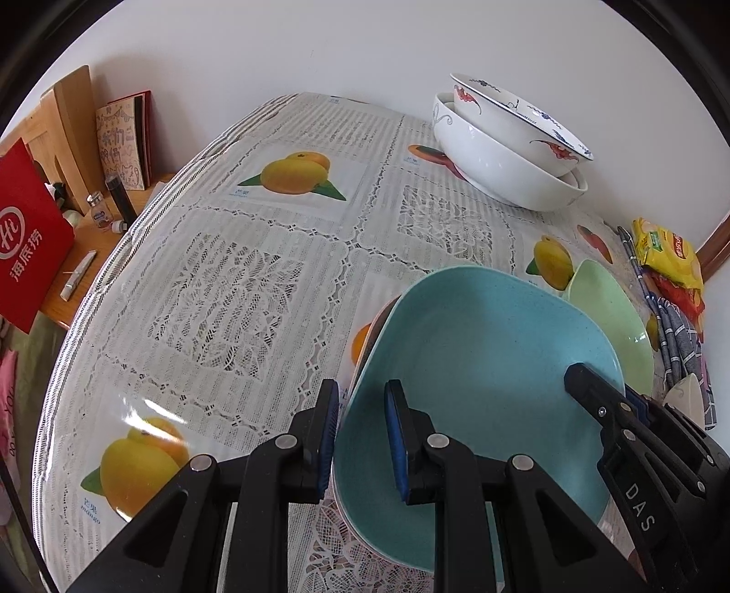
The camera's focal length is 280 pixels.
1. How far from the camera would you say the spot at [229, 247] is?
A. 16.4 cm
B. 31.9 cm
A
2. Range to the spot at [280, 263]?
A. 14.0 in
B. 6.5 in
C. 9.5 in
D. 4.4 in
B
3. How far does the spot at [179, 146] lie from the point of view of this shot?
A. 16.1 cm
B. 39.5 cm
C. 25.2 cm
B
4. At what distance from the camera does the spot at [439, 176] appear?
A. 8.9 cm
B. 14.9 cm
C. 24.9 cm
C
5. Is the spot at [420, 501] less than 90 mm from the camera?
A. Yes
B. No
A
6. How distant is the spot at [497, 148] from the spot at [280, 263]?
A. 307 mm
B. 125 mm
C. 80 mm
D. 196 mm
D
